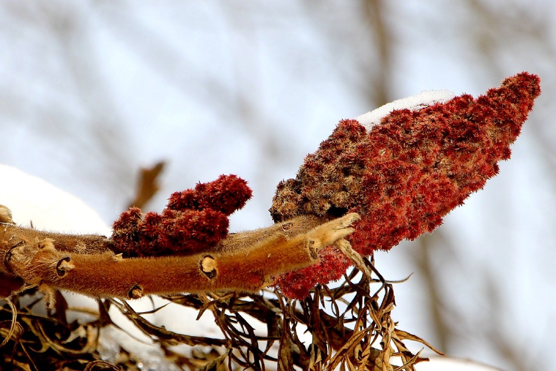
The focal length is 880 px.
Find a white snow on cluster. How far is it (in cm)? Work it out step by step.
Location: (404, 105)
Edge pixels: (355, 119), (453, 92)
Size in the image = √((453 − 355)² + (119 − 92)²) = 102 px
Real size ≈ 4.7 cm
Distance from the camera = focal length × real size ÷ size in the image = 880 × 4.7 ÷ 102 = 40.5 cm
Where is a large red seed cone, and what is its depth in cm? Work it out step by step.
Location: (403, 172)
Edge pixels: (277, 279), (539, 90)
Size in the image = √((539 − 277)² + (279 − 90)²) = 323 px
Real size ≈ 14.2 cm
Distance from the camera = focal length × real size ÷ size in the image = 880 × 14.2 ÷ 323 = 38.7 cm
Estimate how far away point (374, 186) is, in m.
0.373
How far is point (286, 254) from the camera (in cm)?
33.3
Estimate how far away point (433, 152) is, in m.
0.384
